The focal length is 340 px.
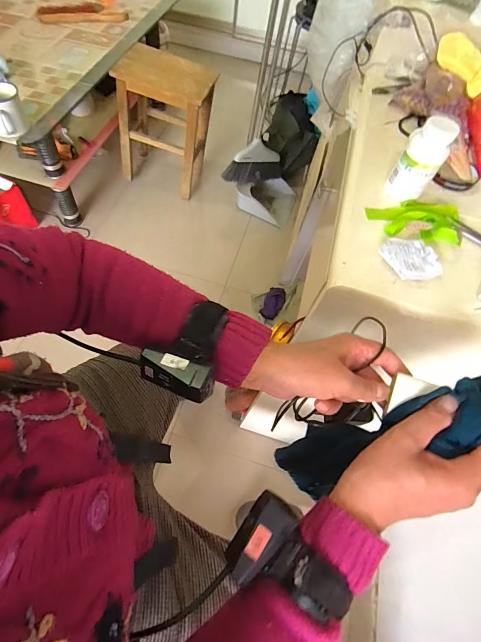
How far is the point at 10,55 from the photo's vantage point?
1.192 metres

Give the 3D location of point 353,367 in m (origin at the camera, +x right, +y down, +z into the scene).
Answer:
(0.104, 0.044, 0.332)

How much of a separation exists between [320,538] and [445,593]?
26.99 inches

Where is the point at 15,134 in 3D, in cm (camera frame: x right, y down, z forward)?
(-64.3, -52.8, 92.0)

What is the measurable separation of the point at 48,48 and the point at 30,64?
19.1 cm

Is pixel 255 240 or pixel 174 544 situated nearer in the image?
pixel 174 544

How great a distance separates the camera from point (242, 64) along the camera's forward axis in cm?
240.3

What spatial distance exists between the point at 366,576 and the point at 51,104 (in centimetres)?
138.8

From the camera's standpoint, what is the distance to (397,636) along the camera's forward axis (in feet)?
2.449

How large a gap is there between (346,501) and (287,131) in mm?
1553

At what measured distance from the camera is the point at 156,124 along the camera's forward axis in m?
1.583

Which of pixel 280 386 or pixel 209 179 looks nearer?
pixel 280 386

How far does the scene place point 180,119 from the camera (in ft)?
4.868

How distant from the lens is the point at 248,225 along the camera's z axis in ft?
5.280

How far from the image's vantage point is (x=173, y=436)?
1.056m

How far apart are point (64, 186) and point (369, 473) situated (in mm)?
1342

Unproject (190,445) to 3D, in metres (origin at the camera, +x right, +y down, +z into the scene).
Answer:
(-0.167, 0.391, 1.049)

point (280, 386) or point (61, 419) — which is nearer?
point (61, 419)

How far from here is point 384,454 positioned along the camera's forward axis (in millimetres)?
289

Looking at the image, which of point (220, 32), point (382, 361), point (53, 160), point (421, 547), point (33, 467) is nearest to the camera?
point (33, 467)

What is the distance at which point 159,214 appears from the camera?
165.5 centimetres

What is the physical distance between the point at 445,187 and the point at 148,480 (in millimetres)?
623

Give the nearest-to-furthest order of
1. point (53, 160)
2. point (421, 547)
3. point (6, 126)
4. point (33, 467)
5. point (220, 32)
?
1. point (33, 467)
2. point (421, 547)
3. point (6, 126)
4. point (53, 160)
5. point (220, 32)
